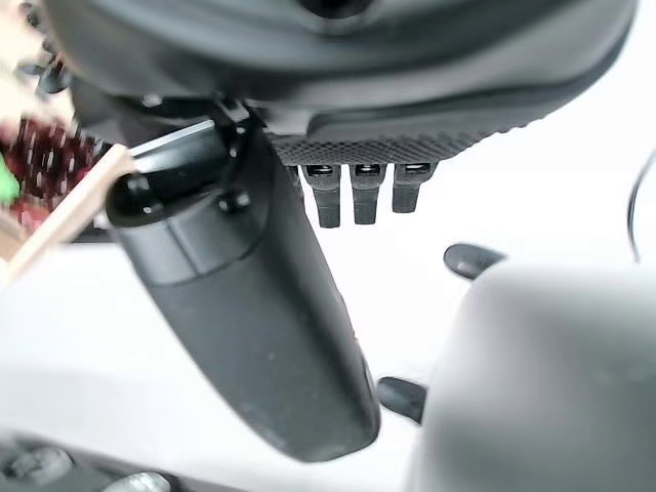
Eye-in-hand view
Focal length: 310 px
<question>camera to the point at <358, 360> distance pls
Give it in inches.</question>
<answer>~3.3 inches.</answer>
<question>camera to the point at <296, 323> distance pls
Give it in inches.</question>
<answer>~2.6 inches.</answer>
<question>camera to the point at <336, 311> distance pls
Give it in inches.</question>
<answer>~2.9 inches.</answer>
